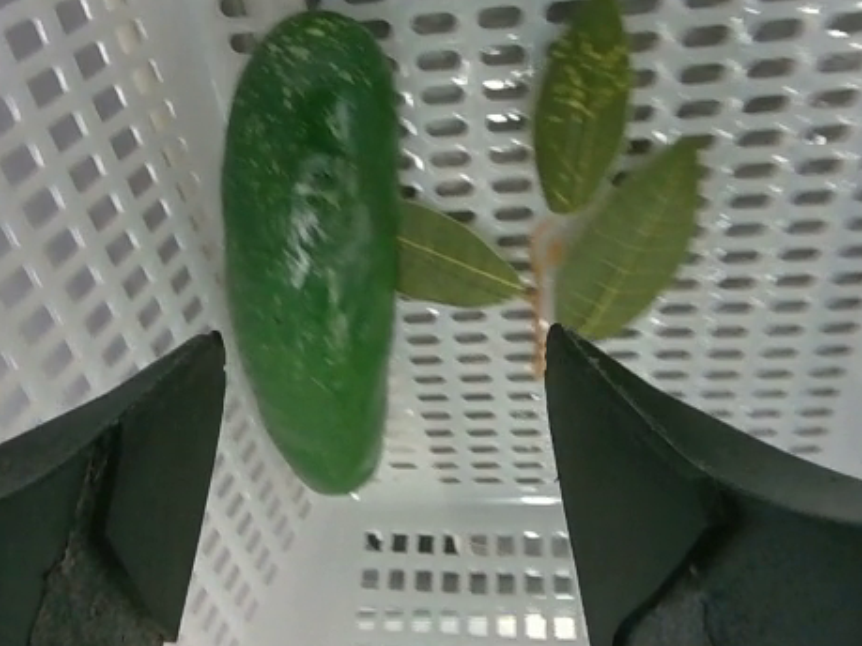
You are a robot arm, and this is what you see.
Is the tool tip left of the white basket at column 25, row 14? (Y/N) N.
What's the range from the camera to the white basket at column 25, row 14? About 0.145 m.
